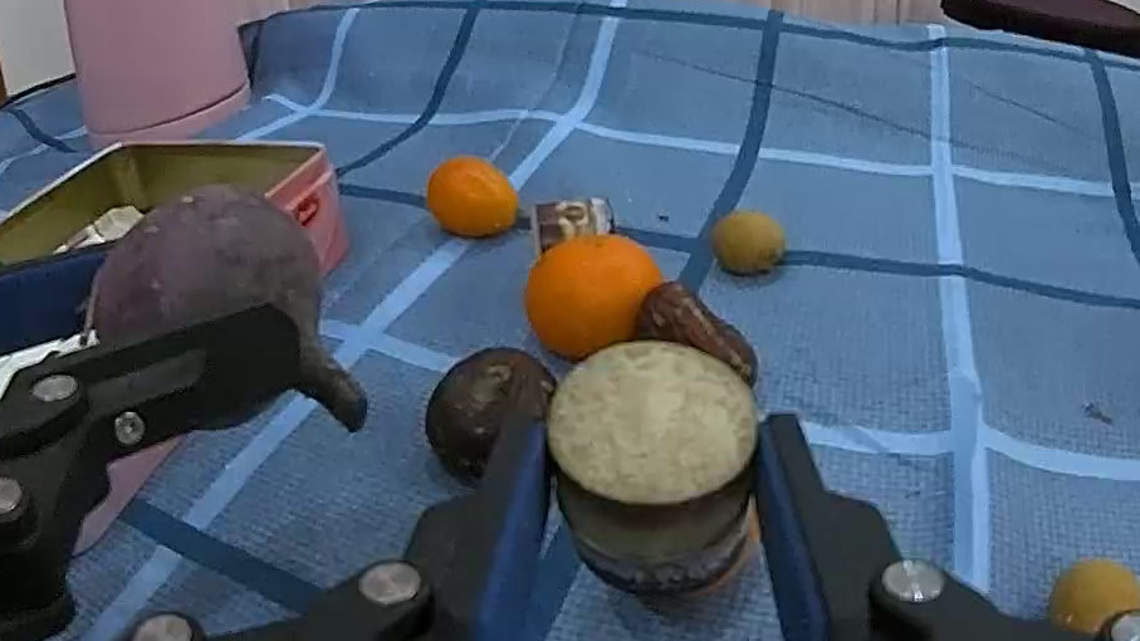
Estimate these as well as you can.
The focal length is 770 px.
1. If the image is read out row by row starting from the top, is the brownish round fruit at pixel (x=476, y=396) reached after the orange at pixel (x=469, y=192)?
Yes
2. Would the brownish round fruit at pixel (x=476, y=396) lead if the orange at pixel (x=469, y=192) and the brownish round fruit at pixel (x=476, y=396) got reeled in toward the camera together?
Yes
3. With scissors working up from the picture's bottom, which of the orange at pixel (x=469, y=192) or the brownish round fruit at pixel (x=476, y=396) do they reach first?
The brownish round fruit
